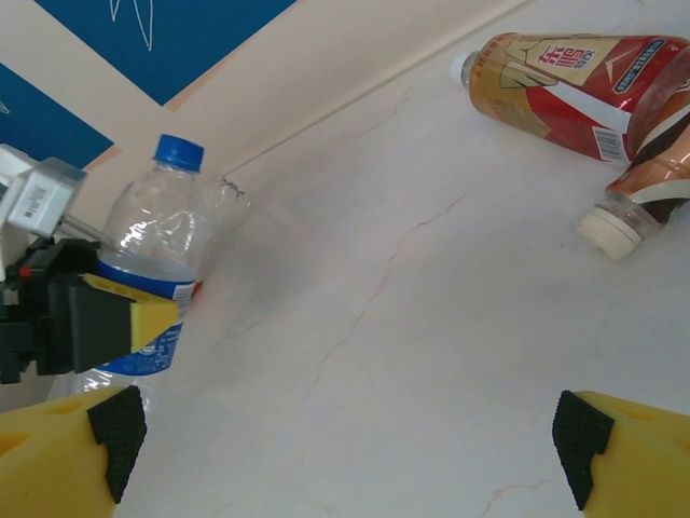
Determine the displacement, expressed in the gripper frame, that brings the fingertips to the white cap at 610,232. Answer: 6.0 inches right; 0.9 inches down; 6.1 inches forward.
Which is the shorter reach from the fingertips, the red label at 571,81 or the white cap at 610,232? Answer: The white cap.
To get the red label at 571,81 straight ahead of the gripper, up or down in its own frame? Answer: Up.
